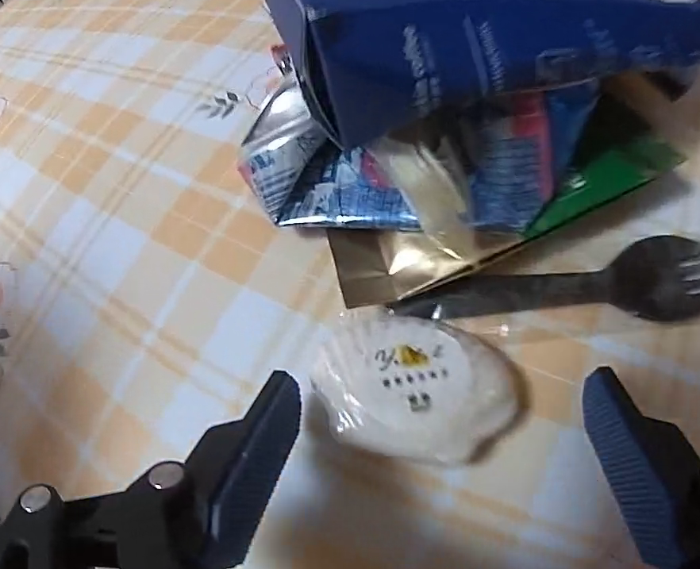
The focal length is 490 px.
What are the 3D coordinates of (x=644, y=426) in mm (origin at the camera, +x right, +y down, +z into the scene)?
(57, 30, 82)

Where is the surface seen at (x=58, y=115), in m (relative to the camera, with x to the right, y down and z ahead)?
(-0.173, -0.091, 0.233)

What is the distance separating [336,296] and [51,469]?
4.72 inches

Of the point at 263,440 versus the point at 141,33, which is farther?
the point at 141,33

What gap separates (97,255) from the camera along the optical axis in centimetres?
17.6

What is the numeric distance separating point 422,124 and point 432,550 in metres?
0.107

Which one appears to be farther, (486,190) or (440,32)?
(486,190)

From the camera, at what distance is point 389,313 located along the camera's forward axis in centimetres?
13.8

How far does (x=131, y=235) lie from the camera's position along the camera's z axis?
17.7 cm

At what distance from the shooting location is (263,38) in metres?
0.223

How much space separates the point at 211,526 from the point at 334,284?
0.090 metres

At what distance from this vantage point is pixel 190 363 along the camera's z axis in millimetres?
147

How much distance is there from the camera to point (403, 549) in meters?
0.112

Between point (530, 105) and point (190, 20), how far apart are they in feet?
0.744

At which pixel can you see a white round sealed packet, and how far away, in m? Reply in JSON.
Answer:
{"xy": [417, 393], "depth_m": 0.114}

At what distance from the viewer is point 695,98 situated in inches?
6.32

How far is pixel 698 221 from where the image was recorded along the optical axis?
135mm

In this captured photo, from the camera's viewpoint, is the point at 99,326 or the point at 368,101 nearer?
the point at 368,101
